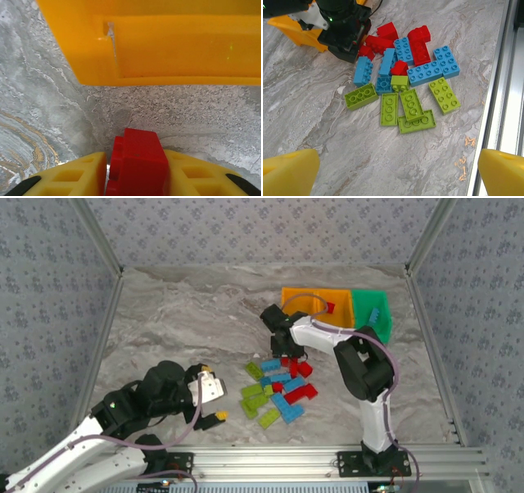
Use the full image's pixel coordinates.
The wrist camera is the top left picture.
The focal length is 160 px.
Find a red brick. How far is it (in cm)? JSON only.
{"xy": [137, 159], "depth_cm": 6.6}
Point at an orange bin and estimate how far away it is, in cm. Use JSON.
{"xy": [171, 45], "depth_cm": 4.7}
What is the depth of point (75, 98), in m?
0.091
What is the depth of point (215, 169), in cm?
6.7
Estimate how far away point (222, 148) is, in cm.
9.8
